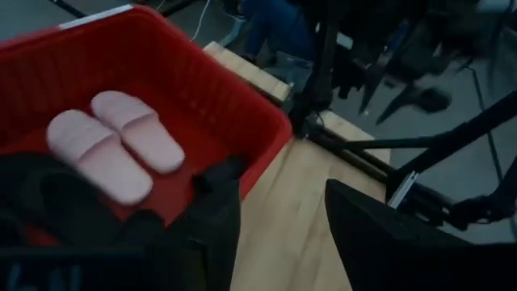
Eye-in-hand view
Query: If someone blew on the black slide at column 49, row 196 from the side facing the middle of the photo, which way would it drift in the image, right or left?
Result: Left
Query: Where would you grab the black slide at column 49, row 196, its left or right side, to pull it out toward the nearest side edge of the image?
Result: Left
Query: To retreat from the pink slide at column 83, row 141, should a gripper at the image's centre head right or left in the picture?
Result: Right
